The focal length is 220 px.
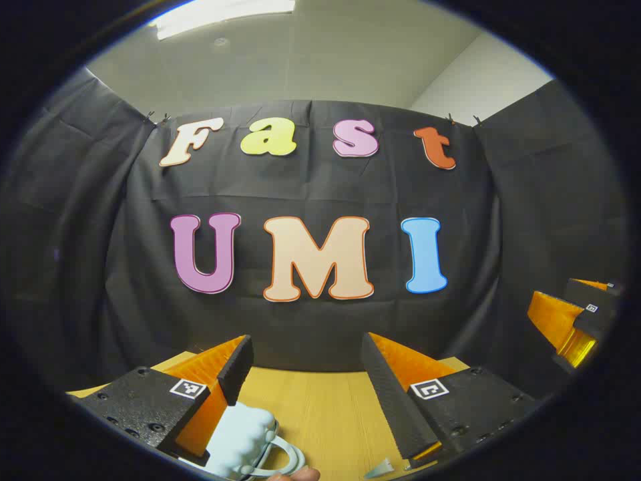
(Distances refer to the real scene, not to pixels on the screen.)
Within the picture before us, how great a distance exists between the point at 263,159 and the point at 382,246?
0.551 metres

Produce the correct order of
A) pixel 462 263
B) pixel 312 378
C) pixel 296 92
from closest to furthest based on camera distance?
pixel 312 378 → pixel 462 263 → pixel 296 92

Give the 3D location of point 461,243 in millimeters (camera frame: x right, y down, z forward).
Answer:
(530, 10, 676)

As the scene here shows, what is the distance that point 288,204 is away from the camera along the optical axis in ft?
2.239

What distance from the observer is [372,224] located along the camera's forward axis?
682mm

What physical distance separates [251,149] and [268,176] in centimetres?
18.7

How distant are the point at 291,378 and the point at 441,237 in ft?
2.433

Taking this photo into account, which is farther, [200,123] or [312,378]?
[200,123]

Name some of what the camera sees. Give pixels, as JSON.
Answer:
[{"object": "wooden worktop", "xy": [317, 407]}]

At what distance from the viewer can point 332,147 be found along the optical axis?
29.37 inches

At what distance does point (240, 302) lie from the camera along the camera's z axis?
24.67 inches

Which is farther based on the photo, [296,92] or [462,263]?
[296,92]

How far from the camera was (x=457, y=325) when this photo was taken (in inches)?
24.10

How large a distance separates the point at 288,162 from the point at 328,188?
18.3cm

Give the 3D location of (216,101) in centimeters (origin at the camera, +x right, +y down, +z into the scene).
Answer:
(-87.1, -137.2, 129.8)

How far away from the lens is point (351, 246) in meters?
0.658

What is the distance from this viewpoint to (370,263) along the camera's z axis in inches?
25.94

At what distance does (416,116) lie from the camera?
2.685 ft
